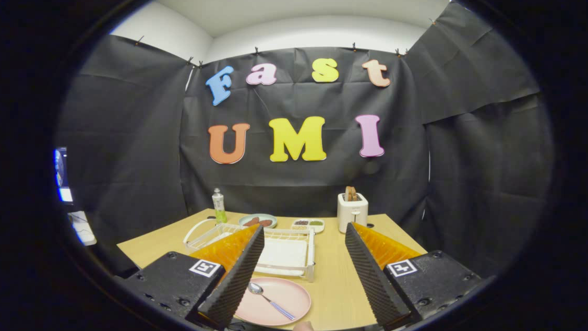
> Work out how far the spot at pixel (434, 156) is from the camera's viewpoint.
0.809 m
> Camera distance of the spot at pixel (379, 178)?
0.957 m
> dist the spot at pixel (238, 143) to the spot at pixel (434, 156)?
1.296 m
